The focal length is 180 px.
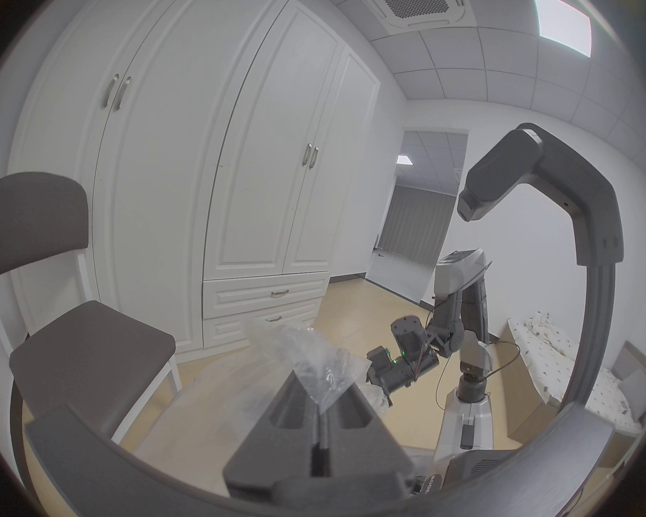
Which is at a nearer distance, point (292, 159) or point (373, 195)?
point (292, 159)

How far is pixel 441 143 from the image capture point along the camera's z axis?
9.977 feet

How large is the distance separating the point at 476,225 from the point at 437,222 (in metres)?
4.626

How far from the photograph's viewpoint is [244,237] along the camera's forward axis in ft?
2.393

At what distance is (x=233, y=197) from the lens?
2.093 feet

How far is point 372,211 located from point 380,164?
0.636 meters

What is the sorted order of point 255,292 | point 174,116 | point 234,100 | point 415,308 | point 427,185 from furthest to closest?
point 427,185 > point 415,308 > point 255,292 > point 234,100 > point 174,116

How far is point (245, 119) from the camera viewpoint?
54.7cm

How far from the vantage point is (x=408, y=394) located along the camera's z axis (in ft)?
2.772

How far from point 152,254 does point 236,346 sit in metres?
0.651

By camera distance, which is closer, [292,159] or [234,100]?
[234,100]

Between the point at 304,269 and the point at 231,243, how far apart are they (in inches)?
18.43

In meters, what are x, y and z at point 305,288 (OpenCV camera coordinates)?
(-0.106, 0.183, 1.107)

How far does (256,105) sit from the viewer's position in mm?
549

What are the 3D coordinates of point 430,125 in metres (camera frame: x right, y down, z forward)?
(1.517, -1.861, 2.037)

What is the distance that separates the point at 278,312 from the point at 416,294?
2465 mm

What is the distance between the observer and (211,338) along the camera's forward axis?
755 mm

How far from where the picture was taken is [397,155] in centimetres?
247.4

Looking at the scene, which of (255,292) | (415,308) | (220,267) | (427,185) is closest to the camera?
(220,267)

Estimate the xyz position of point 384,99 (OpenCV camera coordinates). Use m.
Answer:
(0.790, -2.021, 1.846)

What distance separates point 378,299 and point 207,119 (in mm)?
2236

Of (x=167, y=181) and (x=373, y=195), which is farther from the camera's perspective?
(x=373, y=195)

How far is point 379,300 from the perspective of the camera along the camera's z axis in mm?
2159
